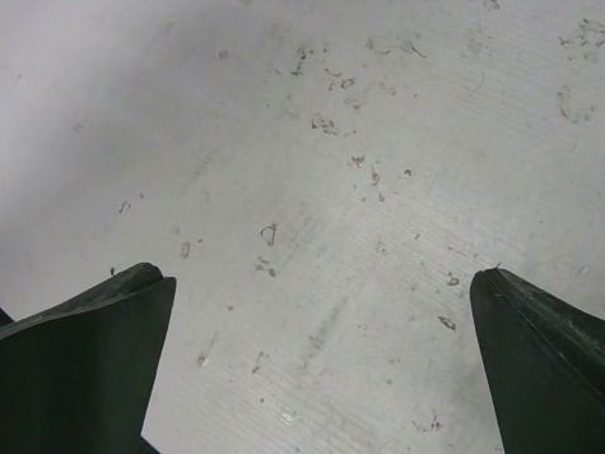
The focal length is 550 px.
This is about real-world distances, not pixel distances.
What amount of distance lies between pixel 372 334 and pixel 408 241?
58 millimetres

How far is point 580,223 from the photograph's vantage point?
0.967 ft

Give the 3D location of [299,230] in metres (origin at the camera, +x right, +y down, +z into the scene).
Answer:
(-0.001, 0.002, 0.348)

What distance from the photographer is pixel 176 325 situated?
359mm

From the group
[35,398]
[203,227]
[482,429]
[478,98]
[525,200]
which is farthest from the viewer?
[203,227]

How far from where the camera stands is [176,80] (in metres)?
0.410

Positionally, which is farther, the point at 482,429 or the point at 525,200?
the point at 525,200

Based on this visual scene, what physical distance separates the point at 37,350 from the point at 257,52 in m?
0.336

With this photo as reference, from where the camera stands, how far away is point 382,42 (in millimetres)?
363

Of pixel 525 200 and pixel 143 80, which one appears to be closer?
pixel 525 200

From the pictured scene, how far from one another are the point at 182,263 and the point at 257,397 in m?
0.100

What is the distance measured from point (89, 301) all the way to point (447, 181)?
250mm

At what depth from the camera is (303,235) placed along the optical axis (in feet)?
1.136

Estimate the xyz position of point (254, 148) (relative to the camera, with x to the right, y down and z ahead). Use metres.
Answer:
(-0.032, -0.053, 0.374)

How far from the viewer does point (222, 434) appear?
13.05 inches

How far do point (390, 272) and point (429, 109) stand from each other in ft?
0.346

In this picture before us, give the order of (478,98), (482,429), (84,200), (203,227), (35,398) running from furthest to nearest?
1. (84,200)
2. (203,227)
3. (478,98)
4. (482,429)
5. (35,398)

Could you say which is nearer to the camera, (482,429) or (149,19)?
(482,429)

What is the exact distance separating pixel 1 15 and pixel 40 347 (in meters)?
0.502

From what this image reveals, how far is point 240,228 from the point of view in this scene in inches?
14.26

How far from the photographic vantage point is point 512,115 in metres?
0.322

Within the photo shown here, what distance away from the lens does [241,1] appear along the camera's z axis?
0.409m

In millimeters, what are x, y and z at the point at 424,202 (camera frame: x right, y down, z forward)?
(73, -15, 326)
